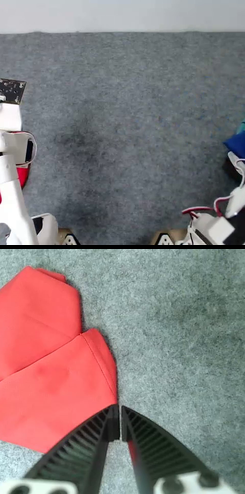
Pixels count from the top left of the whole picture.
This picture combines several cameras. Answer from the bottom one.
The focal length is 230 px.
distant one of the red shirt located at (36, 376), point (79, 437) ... the red shirt located at (36, 376)
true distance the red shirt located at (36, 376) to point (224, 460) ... 20.9 cm
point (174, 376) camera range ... 23.6 cm
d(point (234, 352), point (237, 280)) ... 6.9 cm
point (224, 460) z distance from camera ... 23.6 cm
